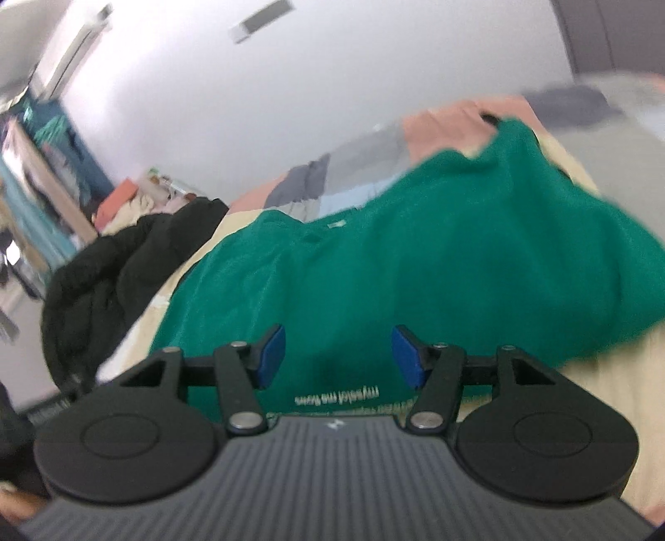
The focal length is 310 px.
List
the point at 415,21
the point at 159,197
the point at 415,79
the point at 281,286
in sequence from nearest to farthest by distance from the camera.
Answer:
the point at 281,286
the point at 415,21
the point at 415,79
the point at 159,197

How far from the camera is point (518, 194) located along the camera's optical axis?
0.20 m

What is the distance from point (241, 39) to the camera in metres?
1.25

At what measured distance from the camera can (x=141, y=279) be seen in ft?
1.92

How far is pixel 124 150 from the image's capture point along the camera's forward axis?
5.723 feet

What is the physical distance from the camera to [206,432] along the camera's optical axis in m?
0.05

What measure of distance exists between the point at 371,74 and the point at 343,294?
149.0 cm

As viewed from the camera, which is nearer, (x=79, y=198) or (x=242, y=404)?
(x=242, y=404)

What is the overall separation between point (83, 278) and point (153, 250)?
242mm

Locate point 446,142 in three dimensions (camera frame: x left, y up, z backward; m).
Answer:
(-0.163, 0.187, -0.427)

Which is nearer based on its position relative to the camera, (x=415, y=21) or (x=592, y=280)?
(x=592, y=280)

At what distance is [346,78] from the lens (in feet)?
4.45

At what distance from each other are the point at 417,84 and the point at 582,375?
155.1 centimetres

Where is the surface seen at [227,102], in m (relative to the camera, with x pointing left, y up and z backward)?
(0.632, 0.922, -1.492)

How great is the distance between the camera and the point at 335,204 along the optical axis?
18.46 inches

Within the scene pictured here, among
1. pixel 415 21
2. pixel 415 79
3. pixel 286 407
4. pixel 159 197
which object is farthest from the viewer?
pixel 159 197

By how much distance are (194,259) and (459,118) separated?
526 millimetres

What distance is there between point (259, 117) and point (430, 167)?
4.984ft

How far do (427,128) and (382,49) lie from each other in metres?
1.13

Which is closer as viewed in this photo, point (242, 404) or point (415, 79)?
point (242, 404)

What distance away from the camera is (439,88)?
1.32 metres

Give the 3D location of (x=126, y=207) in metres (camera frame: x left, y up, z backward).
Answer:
(1.433, 0.391, -1.703)

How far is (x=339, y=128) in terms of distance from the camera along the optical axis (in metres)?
1.55
